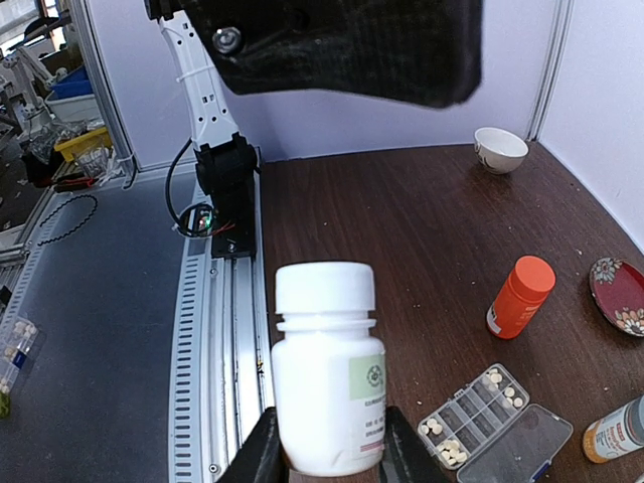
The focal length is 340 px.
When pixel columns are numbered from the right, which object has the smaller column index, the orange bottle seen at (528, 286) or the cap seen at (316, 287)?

the orange bottle

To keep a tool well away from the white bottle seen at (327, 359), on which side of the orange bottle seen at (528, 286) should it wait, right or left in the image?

right

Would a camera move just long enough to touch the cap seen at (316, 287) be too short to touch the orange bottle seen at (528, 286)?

yes

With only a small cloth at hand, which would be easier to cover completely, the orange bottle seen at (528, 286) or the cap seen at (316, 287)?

the cap

